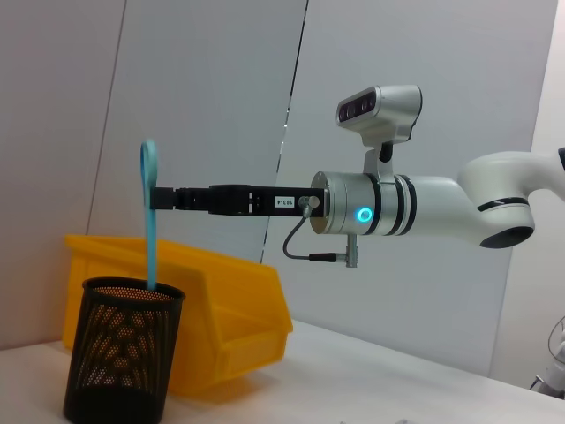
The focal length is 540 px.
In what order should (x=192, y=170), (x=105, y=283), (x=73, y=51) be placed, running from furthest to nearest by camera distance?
(x=192, y=170) > (x=73, y=51) > (x=105, y=283)

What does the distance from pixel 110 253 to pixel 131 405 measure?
0.564ft

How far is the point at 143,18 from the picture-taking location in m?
0.637

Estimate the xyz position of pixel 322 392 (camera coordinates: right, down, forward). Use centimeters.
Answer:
(5.0, 19.4, 58.7)

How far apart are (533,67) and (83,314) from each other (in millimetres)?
717

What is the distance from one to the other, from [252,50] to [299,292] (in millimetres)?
409

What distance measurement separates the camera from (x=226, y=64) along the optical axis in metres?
0.786

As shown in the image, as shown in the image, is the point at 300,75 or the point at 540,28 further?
the point at 300,75

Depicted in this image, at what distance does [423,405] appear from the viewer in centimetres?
60.9

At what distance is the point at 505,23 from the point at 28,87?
2.222 ft

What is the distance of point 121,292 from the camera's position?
1.554 ft

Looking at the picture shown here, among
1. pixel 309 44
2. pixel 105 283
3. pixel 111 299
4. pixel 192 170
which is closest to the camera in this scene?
pixel 111 299

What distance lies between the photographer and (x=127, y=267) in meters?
0.530

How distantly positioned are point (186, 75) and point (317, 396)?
17.11 inches

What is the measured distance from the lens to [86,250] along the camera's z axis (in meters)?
0.553

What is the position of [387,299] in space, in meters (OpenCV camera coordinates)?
(0.179, 0.136, 0.868)

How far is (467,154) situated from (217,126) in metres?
0.384

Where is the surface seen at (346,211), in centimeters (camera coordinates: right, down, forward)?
(6.3, -0.3, 48.7)

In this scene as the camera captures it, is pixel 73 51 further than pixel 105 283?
Yes

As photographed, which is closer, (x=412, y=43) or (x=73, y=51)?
(x=73, y=51)

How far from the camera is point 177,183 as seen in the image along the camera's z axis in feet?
2.416

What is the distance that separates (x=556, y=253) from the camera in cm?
218.8

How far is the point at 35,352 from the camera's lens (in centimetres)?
55.6
